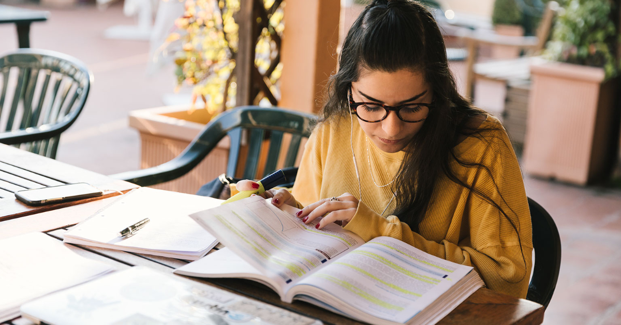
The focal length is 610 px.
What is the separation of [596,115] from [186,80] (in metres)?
2.77

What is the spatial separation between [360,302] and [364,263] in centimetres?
11

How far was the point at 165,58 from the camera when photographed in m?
3.81

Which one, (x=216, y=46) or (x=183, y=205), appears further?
(x=216, y=46)

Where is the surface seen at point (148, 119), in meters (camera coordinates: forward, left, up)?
(2.94, 0.78, 0.21)

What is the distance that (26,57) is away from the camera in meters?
2.72

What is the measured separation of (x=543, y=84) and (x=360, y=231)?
355 centimetres

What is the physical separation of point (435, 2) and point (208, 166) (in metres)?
7.69

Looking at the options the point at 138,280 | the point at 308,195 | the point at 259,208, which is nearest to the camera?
the point at 138,280

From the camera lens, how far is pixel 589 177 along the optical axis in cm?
433

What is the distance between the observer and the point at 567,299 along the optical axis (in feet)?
8.77

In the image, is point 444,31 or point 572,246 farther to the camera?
point 572,246

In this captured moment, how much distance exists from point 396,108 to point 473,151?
0.21 metres

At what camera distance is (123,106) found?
5.81m

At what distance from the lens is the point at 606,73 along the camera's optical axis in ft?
13.5

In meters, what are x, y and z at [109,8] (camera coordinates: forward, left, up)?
(12.88, 4.24, 3.26)

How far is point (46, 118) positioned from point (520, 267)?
220cm

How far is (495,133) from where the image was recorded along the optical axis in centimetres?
133

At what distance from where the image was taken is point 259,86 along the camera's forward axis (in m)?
2.95

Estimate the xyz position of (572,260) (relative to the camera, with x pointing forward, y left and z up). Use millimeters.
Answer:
(3080, -1319, -494)

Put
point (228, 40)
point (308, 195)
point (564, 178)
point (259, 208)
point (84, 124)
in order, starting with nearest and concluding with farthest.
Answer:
point (259, 208)
point (308, 195)
point (228, 40)
point (564, 178)
point (84, 124)

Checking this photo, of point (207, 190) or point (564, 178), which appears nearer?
point (207, 190)

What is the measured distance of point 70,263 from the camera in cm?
108
